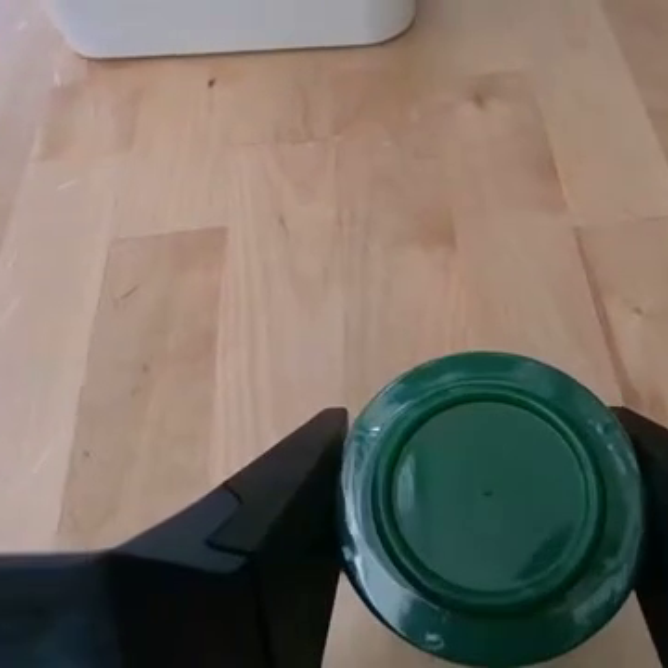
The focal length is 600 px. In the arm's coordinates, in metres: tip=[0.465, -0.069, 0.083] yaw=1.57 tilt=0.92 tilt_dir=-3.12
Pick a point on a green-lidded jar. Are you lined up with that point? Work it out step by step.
Green-lidded jar: pixel (488, 501)
Where the gripper would land if lowered straight down: (474, 445)
Error right in the image ~ 0.000 m
Error up in the image ~ -0.018 m
Image right, in the arm's axes = (cos(yaw), sin(yaw)) = (cos(1.57), sin(1.57)) = (0.001, 1.000)
Image up, in the arm's axes = (-sin(yaw), cos(yaw)) = (-1.000, 0.001)
Move = error right * image right + error up * image up = 0.000 * (0.001, 1.000) + (-0.018) * (-1.000, 0.001) = (0.018, 0.000) m
Target = tip + move = (0.465, -0.069) + (0.018, 0.000) = (0.483, -0.069) m
Distance to move = sqrt(0.018**2 + 0.000**2) = 0.018 m
Lined up (within 0.02 m)? 0.018 < 0.02, so yes
